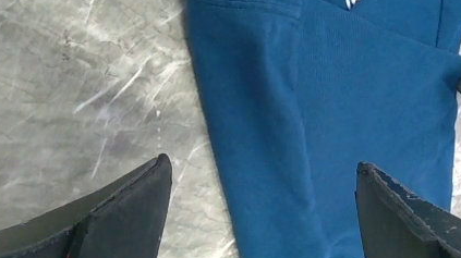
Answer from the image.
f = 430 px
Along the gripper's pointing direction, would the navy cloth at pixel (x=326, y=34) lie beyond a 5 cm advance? yep
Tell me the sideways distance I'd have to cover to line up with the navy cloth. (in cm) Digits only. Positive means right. +3.2
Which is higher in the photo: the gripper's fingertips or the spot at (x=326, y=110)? the spot at (x=326, y=110)
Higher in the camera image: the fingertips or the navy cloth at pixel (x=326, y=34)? the navy cloth at pixel (x=326, y=34)
